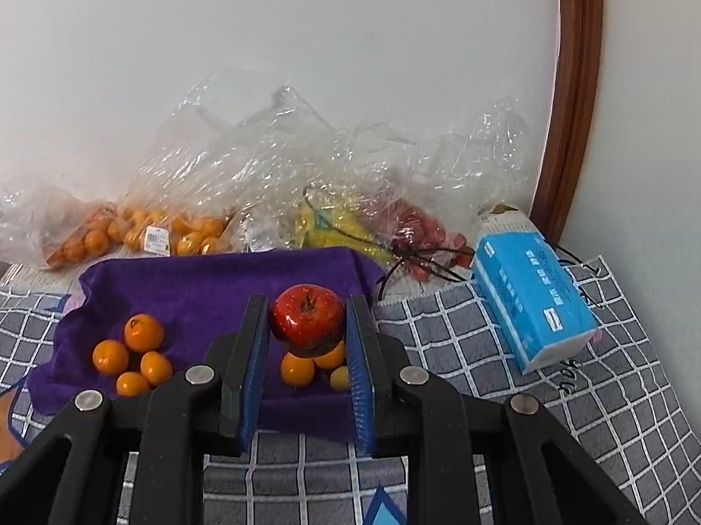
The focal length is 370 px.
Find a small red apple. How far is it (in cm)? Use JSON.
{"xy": [307, 322], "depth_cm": 10.5}
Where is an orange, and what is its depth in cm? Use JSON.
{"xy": [142, 330], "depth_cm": 34.9}
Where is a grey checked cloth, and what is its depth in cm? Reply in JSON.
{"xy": [298, 496], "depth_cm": 23.1}
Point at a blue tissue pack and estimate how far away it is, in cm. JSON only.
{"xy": [536, 303], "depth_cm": 30.4}
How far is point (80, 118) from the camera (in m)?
0.495
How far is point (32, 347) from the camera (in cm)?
35.3
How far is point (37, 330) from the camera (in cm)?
37.7
